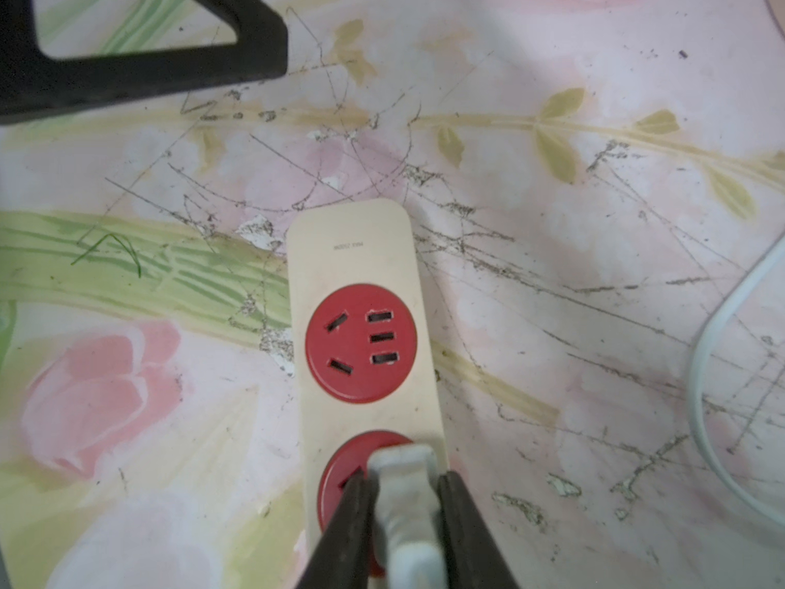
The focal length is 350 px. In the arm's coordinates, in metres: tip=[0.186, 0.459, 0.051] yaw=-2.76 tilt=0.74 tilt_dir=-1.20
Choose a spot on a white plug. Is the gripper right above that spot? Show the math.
White plug: pixel (407, 533)
Where the gripper would land: (402, 492)
Offset right in the picture ≈ 0.001 m
Offset up in the picture ≈ -0.002 m
Picture right, in the arm's axes = (cos(yaw), sin(yaw)) = (cos(-2.76), sin(-2.76)) = (-0.928, -0.372)
Picture up, in the arm's axes = (-sin(yaw), cos(yaw)) = (0.372, -0.928)
Move = offset right * picture right + offset up * picture up = 0.001 * (-0.928, -0.372) + (-0.002) * (0.372, -0.928) = (-0.002, 0.001) m
Target = tip + move = (0.186, 0.459) + (-0.002, 0.001) = (0.184, 0.460) m
Distance to move = sqrt((-0.002)^2 + 0.001^2) = 0.002 m
Lined up (within 0.02 m)? 0.002 < 0.02, so yes
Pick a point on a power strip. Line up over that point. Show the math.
Power strip: pixel (353, 250)
Where the gripper would land: (402, 492)
Offset right in the picture ≈ -0.017 m
Offset up in the picture ≈ 0.070 m
Picture right, in the arm's axes = (cos(yaw), sin(yaw)) = (cos(-2.76), sin(-2.76)) = (-0.928, -0.372)
Picture up, in the arm's axes = (-sin(yaw), cos(yaw)) = (0.372, -0.928)
Move = offset right * picture right + offset up * picture up = -0.017 * (-0.928, -0.372) + 0.070 * (0.372, -0.928) = (0.042, -0.059) m
Target = tip + move = (0.186, 0.459) + (0.042, -0.059) = (0.228, 0.400) m
Distance to move = sqrt(0.042^2 + (-0.059)^2) = 0.072 m
Lined up to begin with (within 0.02 m)? 0.072 >= 0.02, so no
